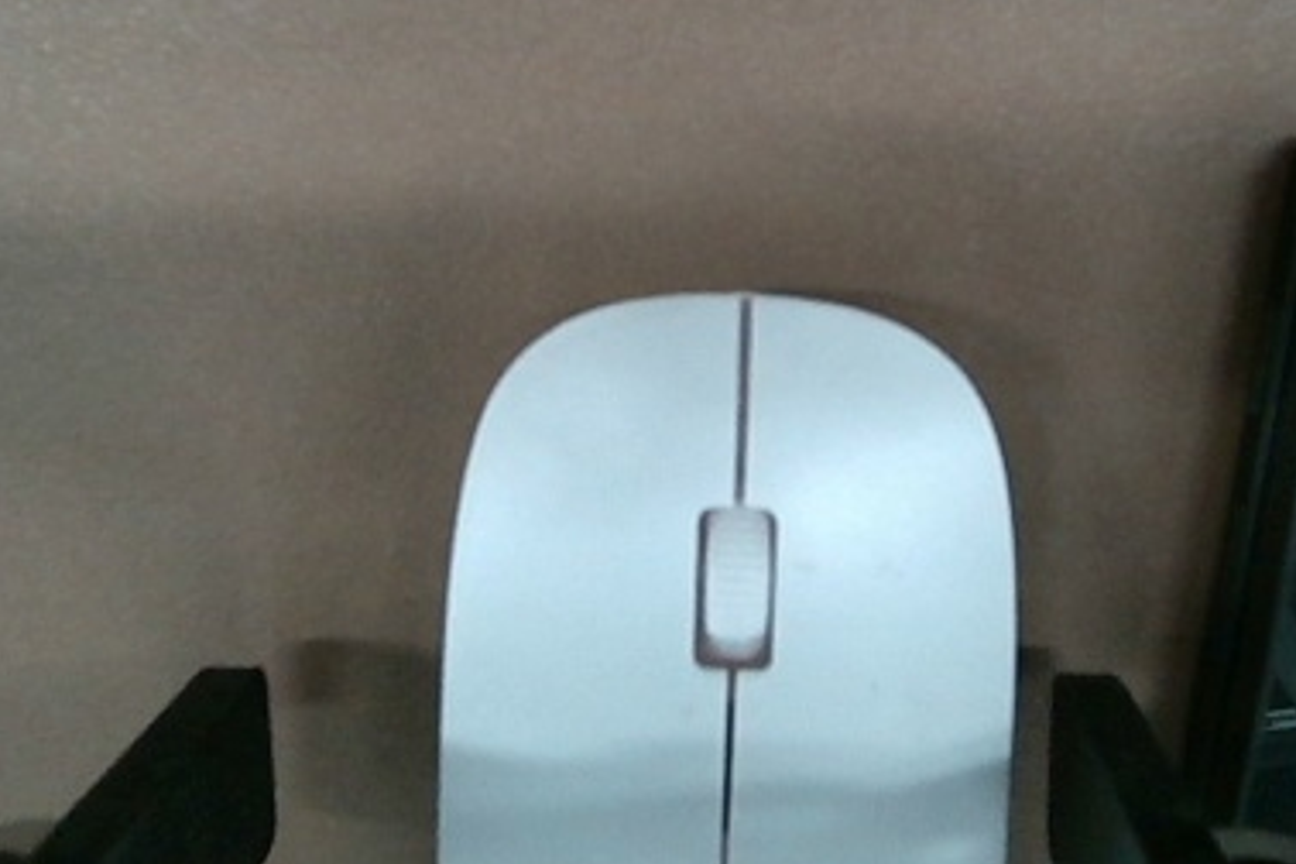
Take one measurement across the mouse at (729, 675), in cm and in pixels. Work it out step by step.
Real size ≈ 5.5 cm
Edge pixels: (444, 675), (1013, 675)
Size in pixels = 1013 - 444 = 569 px
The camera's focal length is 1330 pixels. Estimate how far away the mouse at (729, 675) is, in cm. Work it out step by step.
Distance from the camera = focal length × real size / size in pixels = 1330 × 5.5 / 569 = 12.9 cm
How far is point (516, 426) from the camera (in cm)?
12.9
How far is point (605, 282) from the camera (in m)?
0.145
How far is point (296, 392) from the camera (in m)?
0.146
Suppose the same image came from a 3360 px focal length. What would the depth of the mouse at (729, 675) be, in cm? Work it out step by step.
Distance from the camera = focal length × real size / size in pixels = 3360 × 5.5 / 569 = 32.5 cm
